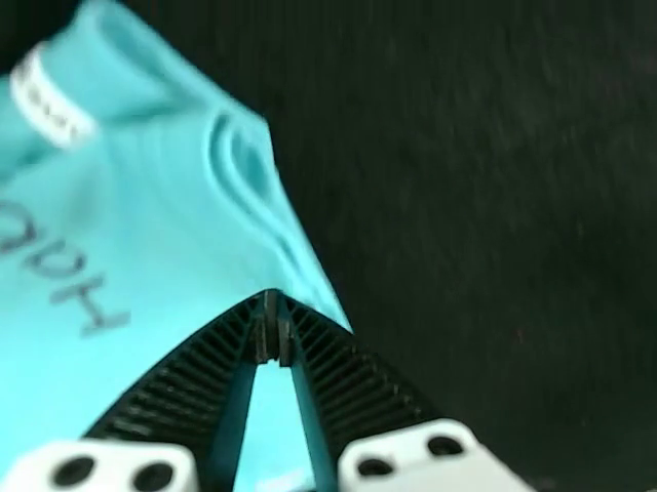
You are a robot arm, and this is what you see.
Measured from the camera, the point at (407, 161) is 17 cm away.
Measured from the camera, the point at (448, 429) is 8 cm away.
Measured from the camera, the point at (229, 411) is 9 cm away.
Measured from the camera, the point at (226, 331) is 11 cm away.
Measured from the camera, the point at (238, 88) is 17 cm away.
Measured from the camera, the point at (310, 65) is 17 cm away.
The point at (255, 86) is at a depth of 17 cm.
As the crow flies, the point at (226, 331) to the point at (448, 429) is 6 cm.
